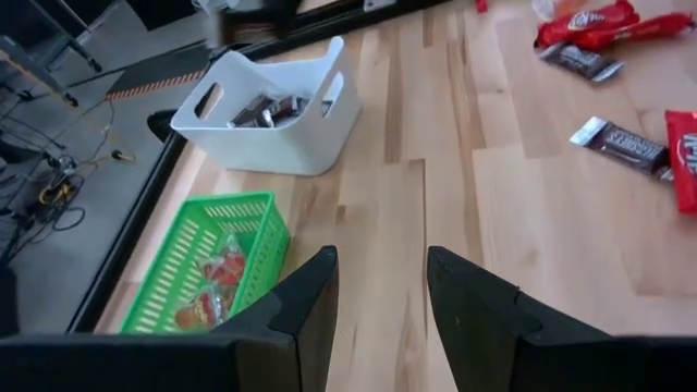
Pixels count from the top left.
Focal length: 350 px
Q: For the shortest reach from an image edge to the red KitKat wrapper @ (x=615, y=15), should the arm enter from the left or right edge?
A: right
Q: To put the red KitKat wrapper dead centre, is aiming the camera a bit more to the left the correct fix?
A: no
